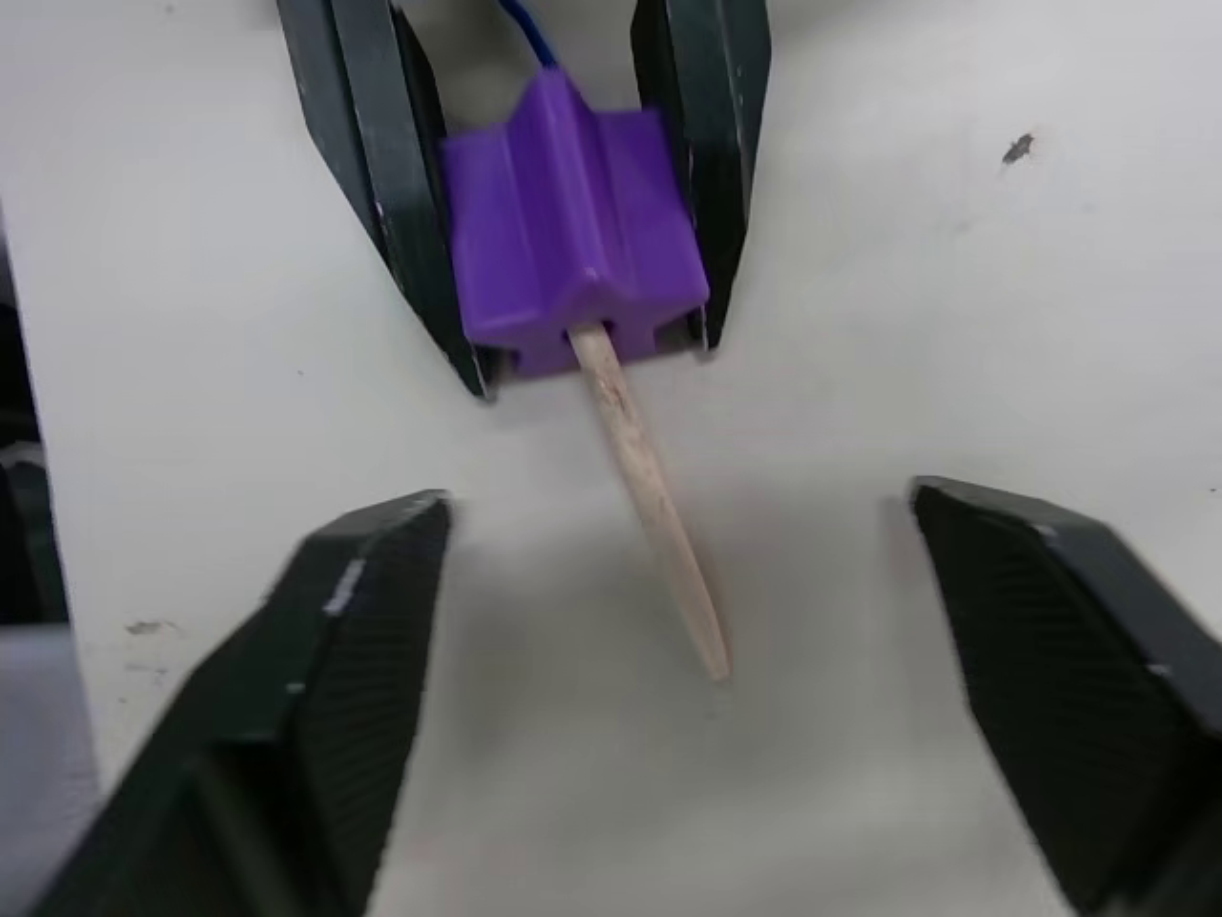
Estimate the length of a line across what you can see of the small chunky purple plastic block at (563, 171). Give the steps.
Physical size ≈ 3.1 cm
Edges: (547, 71), (588, 322)
Size in the image = sqrt((588 - 547)^2 + (322 - 71)^2) = 254 px
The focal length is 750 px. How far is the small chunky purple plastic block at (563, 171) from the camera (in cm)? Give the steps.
Depth = focal length * physical size / size in the image = 750 * 3.1 / 254 = 9.2 cm
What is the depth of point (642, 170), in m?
0.099
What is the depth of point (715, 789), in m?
0.100
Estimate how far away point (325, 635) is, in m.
0.063
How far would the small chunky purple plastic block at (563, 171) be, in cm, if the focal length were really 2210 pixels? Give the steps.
Depth = focal length * physical size / size in the image = 2210 * 3.1 / 254 = 27.0 cm
